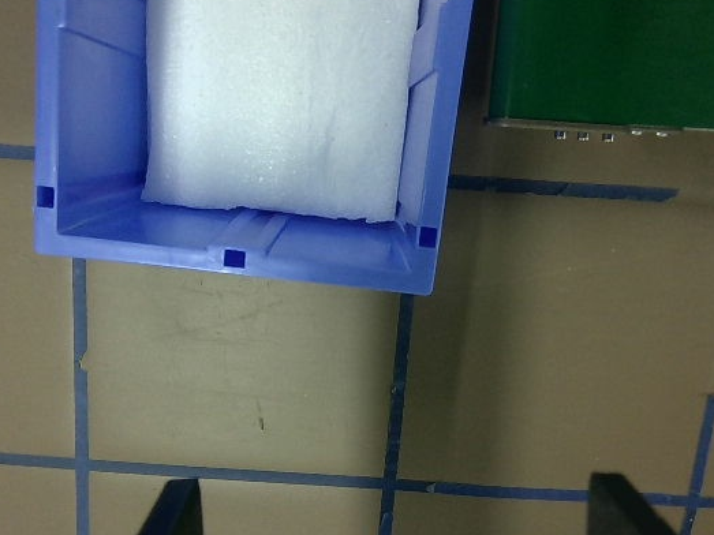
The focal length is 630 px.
the point at column 361, row 74 depth value (centimetres):
39.8
direct distance the point at column 133, row 415–the point at column 361, row 74 (centimetres):
30.2
depth at the point at column 264, row 201 (centimetres):
41.4
camera-to-point at column 393, row 344 distance (centimetres):
47.1
estimated depth of the point at column 138, row 120 (centimetres):
39.8
the point at column 520, row 231 depth estimate (centimetres):
45.6
